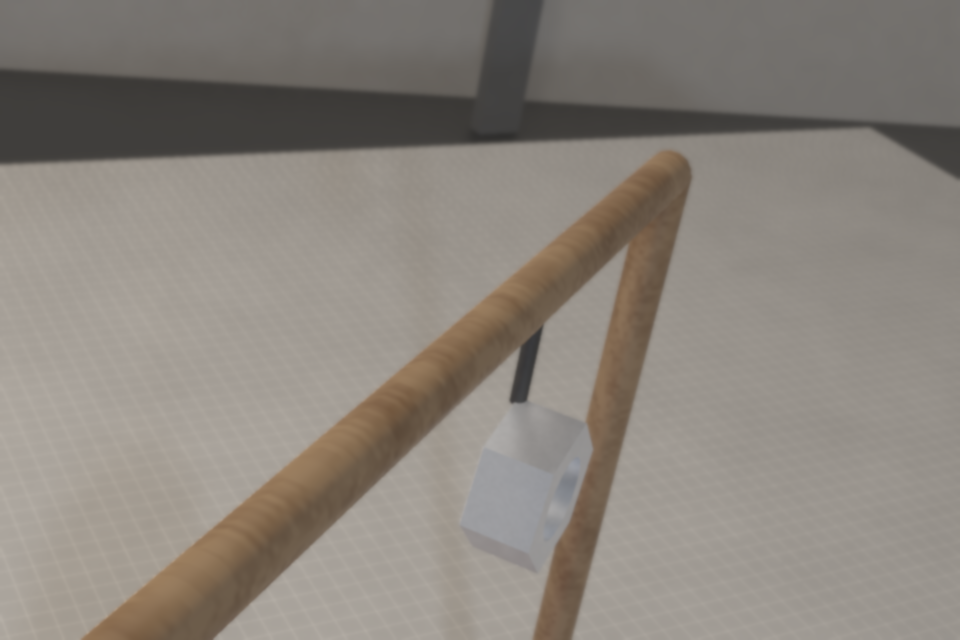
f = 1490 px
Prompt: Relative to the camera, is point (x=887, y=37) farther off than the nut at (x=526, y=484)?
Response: yes

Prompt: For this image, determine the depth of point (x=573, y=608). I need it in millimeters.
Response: It's 365 millimetres away.

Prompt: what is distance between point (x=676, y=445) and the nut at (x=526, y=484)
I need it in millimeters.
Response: Just about 406 millimetres.

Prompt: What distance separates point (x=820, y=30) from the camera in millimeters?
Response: 3389 millimetres.

